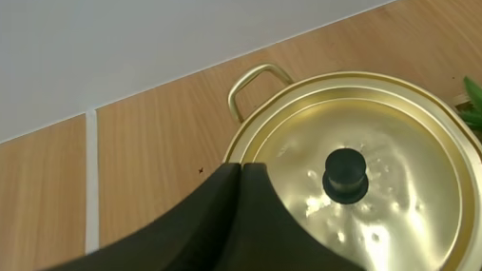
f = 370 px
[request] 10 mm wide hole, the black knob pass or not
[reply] nope
